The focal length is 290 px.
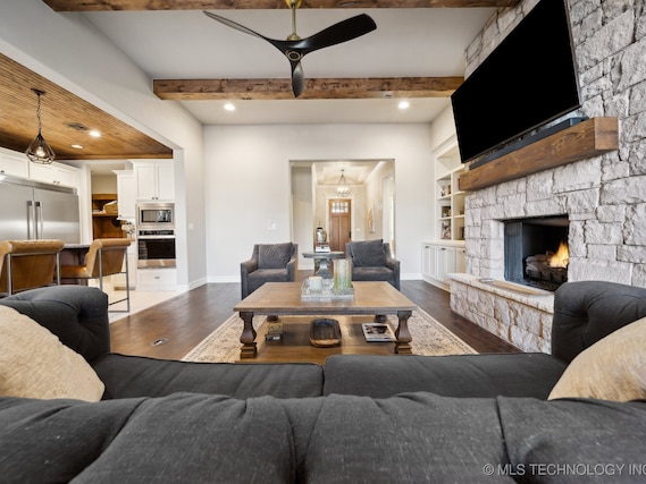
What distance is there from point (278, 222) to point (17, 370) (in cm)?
525

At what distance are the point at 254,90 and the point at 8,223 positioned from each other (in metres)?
4.69

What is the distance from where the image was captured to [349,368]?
1.15 meters

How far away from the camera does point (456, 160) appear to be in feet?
17.8

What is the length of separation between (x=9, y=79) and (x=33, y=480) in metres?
4.68

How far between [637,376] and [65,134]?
22.7ft

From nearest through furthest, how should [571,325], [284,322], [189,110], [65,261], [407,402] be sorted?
[407,402], [571,325], [284,322], [65,261], [189,110]

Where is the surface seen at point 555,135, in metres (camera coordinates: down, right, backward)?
(-0.76, 1.66, -2.08)

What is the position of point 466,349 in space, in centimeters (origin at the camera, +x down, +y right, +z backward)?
(86, 114, -232)

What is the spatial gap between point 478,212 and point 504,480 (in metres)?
3.44

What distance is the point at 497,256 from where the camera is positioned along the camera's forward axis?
3.03 metres

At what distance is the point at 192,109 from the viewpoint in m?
5.12

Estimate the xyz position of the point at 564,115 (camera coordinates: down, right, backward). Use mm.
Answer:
(-911, 1735, -2084)

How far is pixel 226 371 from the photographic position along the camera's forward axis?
118 cm

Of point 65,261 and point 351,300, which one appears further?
point 65,261

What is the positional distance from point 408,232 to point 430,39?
3279mm

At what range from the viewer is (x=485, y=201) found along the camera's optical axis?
320 cm

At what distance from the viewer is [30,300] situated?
1.13m

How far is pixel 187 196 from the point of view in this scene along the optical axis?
514 cm

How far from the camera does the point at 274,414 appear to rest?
44cm

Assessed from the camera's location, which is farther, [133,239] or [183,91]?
[133,239]

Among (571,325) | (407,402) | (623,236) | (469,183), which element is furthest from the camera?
(469,183)

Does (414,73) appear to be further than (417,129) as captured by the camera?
No
